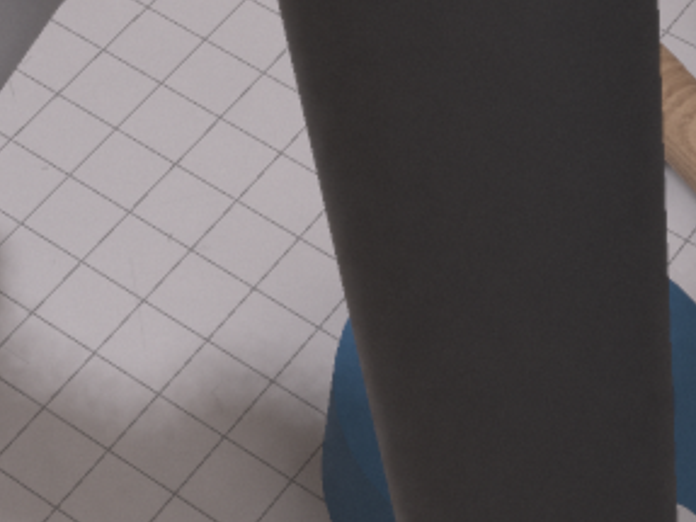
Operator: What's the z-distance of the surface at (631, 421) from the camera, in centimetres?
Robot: 28.4 centimetres
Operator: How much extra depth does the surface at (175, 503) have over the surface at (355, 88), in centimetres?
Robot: 34.5 centimetres
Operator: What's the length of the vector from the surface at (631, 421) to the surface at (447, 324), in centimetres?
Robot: 3.8 centimetres
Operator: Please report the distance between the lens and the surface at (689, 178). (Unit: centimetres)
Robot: 65.1 centimetres
